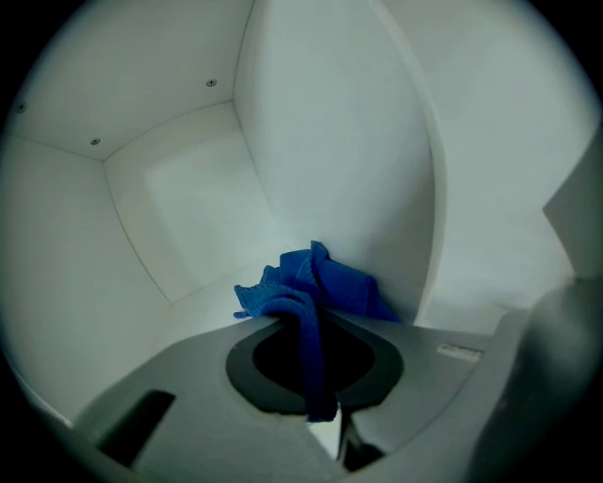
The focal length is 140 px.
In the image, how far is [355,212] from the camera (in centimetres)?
9.5

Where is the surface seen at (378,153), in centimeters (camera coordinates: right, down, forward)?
(3.8, -4.5, 6.3)

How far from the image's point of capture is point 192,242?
20.2 cm

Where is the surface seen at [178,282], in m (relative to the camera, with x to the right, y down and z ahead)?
(-0.226, 0.076, 0.199)

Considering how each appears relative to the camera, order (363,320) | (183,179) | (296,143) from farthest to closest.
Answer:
(183,179) → (296,143) → (363,320)

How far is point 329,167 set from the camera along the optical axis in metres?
0.096

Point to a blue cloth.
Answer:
(320, 282)

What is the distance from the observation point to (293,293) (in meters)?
0.099

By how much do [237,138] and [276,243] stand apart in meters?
0.201

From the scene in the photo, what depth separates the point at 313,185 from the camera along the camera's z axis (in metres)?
0.121

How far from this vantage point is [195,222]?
198 millimetres

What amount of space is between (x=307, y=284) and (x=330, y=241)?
0.159ft

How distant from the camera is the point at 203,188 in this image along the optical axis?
192mm

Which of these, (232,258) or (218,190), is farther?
(232,258)

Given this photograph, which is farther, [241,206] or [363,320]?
[241,206]

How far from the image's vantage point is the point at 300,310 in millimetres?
90

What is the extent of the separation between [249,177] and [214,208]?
0.252 ft

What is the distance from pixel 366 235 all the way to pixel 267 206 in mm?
196
